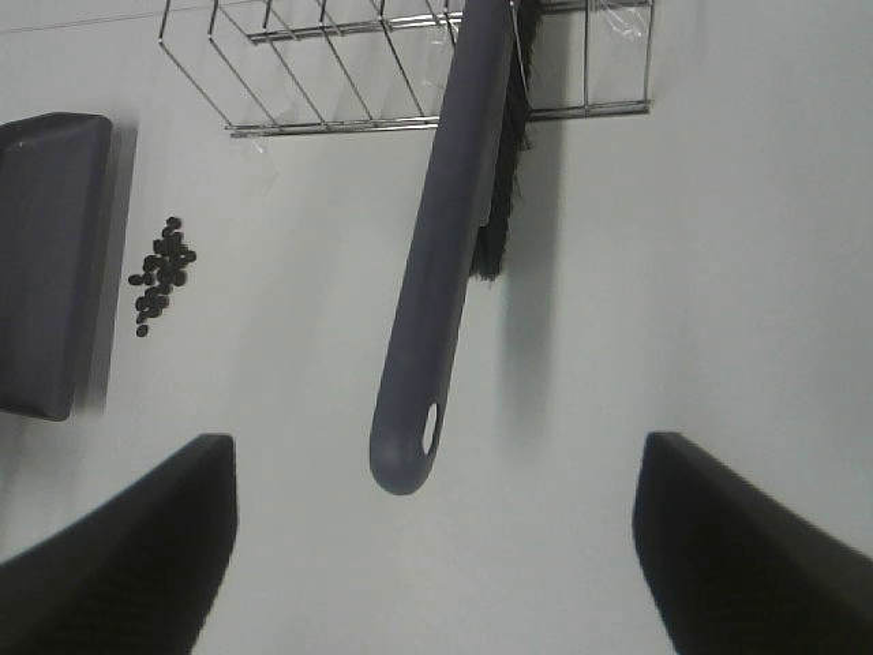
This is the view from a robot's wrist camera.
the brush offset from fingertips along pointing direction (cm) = 19.1
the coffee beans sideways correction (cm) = left 18.8
